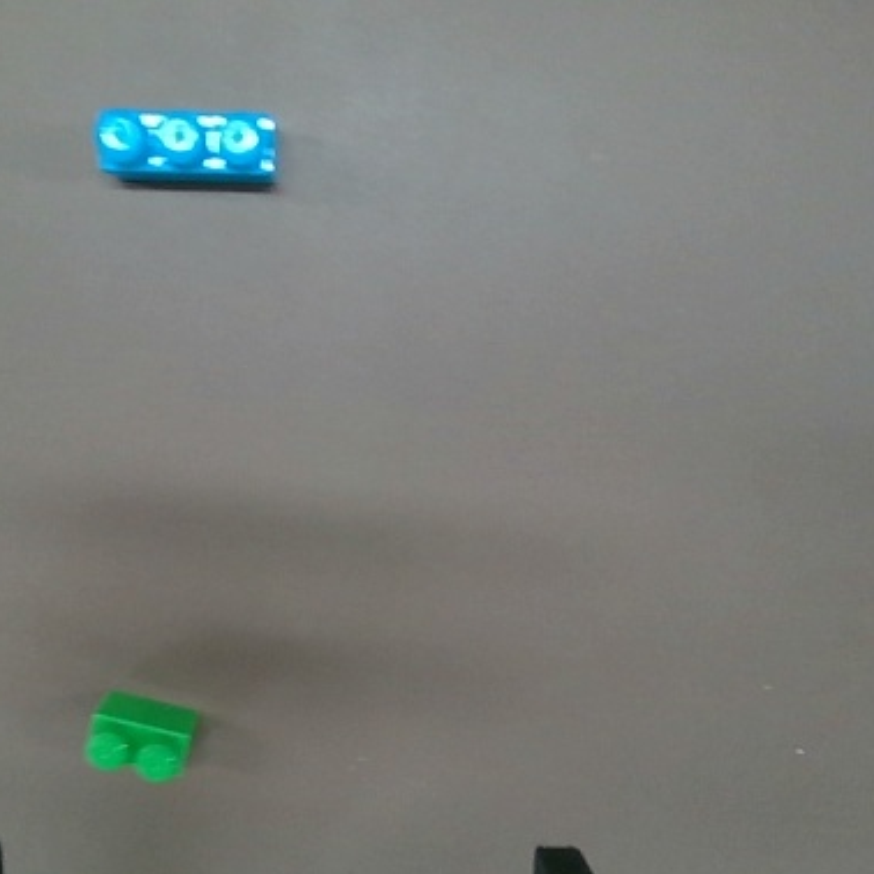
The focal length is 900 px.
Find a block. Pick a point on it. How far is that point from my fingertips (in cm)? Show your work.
Where the fingertips would meet: pixel (272, 864), depth ≈ 16.4 cm
Block: pixel (144, 146), depth ≈ 48.0 cm
Ahead = object depth - fingertip depth = 48.0 - 16.4 = 31.6 cm
Right of the fingertips ≈ -8.9 cm
Down from the fingertips ≈ -26.6 cm
Distance = √(ahead² + right² + down²) = √(31.6² + (-8.9)² + (-26.6)²) = 42.3 cm
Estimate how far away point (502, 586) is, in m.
0.58
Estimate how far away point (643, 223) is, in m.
0.53
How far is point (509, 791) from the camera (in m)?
0.62
